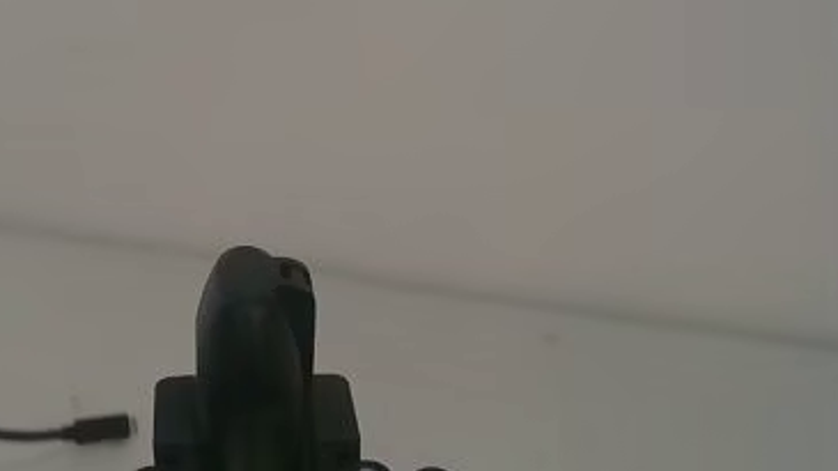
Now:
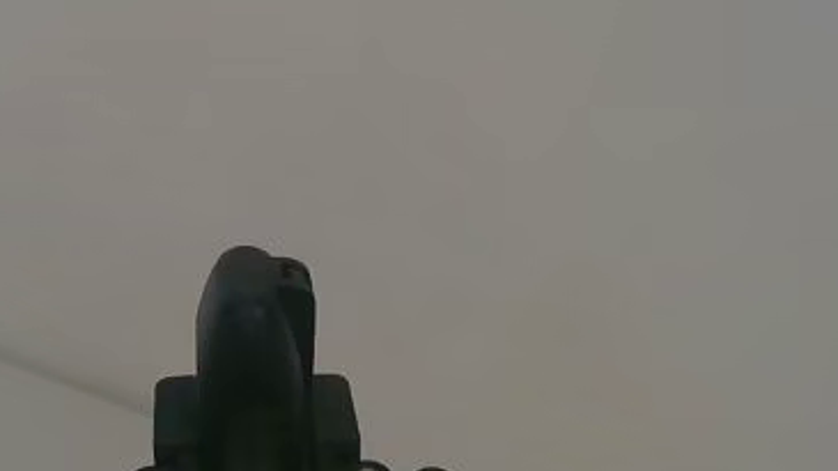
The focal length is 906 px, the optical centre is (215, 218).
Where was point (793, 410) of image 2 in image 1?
[484, 71]
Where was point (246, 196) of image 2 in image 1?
out of view
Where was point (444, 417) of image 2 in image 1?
[228, 147]
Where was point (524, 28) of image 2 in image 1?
out of view
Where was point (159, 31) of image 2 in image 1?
out of view
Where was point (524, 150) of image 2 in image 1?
out of view
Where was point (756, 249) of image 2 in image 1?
out of view
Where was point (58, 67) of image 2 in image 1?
out of view
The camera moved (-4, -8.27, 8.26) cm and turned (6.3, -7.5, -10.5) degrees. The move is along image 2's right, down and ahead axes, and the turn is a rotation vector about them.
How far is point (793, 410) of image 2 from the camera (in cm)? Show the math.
In image 1: (484, 71)
Lens distortion: small
With the camera's turn undone = (484, 71) rotated by (-6.3, 7.5, 10.5) degrees = (630, 231)
Parallax in y = 231 - 410 = -179 px
Pixels from centre = 231 - 218 = 13 px
Depth = (focal length · move down - pixels from centre · move ahead) / parallax = (906 · (-8.27) - 13 · 8.26) / (-179) = (-7492.62 - 107.38) / (-179) = -7600 / (-179) = 42.5 cm
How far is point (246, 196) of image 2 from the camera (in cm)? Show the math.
In image 1: out of view, so can't triangulate
Estimated depth ≈ 51.2 cm
